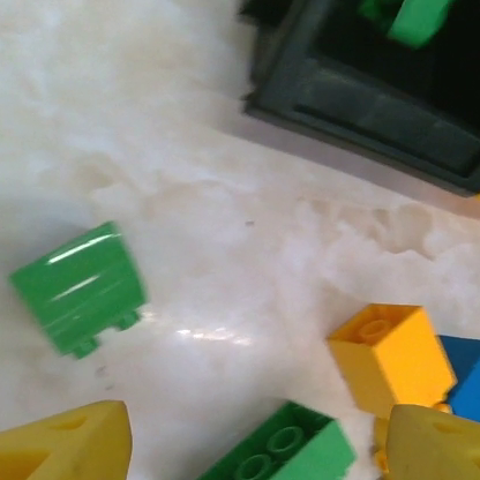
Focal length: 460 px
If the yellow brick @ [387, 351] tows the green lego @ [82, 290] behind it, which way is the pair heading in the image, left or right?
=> Right.
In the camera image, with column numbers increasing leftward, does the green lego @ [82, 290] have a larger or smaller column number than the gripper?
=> Larger.
